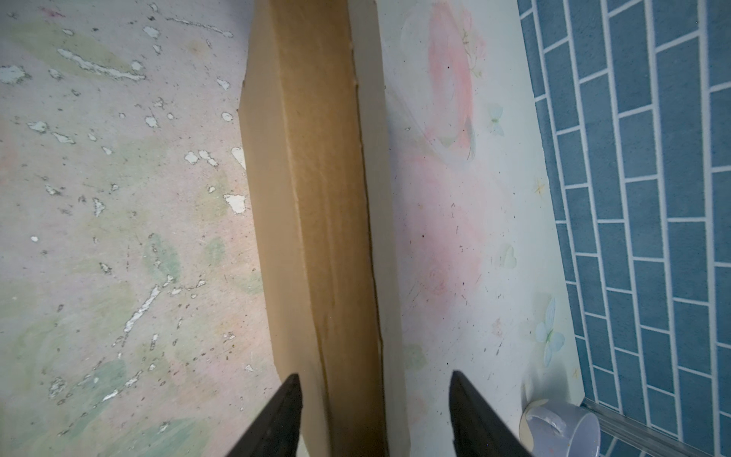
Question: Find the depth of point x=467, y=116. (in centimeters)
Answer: Approximately 35.0 cm.

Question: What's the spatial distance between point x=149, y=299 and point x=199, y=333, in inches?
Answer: Somewhere around 1.6 in.

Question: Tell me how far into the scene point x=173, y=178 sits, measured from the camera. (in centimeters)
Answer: 18.8 cm or so.

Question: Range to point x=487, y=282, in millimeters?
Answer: About 381 mm.

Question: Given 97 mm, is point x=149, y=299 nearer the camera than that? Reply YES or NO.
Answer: NO.

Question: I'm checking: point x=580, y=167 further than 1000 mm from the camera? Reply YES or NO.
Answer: NO.

